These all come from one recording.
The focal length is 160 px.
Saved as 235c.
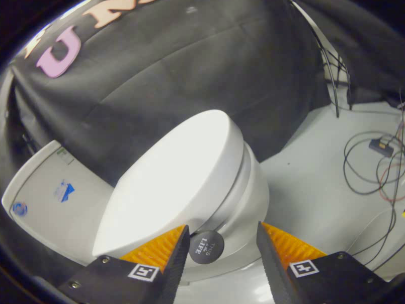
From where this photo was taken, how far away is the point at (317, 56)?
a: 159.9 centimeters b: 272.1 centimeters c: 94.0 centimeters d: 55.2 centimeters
d
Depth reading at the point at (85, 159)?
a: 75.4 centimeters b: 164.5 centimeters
a
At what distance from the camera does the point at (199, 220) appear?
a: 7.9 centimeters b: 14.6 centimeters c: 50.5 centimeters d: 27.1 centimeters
b
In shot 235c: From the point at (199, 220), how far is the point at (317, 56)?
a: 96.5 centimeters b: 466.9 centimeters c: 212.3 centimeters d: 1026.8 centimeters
a
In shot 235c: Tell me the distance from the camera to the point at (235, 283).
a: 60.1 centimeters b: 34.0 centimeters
b
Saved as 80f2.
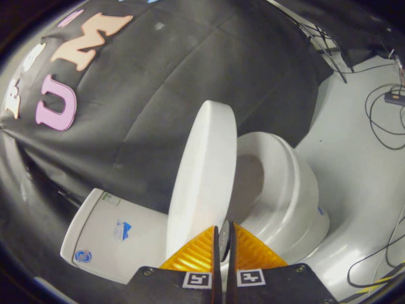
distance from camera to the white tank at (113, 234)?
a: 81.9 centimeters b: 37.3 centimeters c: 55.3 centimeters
b
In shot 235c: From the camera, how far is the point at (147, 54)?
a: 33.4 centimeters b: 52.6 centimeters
b
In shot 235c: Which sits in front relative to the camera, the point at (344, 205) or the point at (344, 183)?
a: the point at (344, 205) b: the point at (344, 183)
a
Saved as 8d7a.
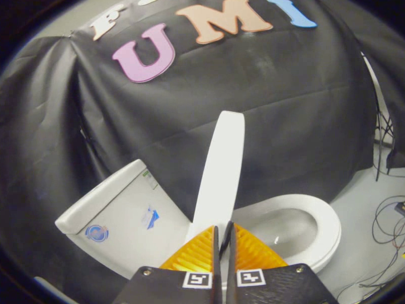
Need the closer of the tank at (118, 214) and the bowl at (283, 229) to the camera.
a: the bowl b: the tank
b
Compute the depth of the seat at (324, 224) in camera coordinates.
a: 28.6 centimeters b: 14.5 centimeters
a
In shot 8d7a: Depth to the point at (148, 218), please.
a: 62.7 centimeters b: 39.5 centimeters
b
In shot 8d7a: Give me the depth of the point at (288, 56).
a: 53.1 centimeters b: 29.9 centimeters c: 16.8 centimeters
a
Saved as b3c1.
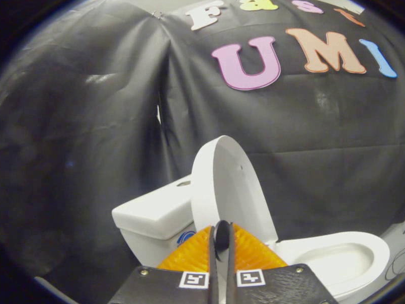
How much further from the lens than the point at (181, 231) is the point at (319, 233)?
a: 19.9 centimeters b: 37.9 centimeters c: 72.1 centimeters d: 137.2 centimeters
b
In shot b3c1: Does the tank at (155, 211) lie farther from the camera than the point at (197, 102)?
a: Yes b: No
b
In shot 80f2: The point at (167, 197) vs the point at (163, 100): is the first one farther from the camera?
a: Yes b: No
a
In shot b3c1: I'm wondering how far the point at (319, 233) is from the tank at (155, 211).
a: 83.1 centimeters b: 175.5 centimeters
a
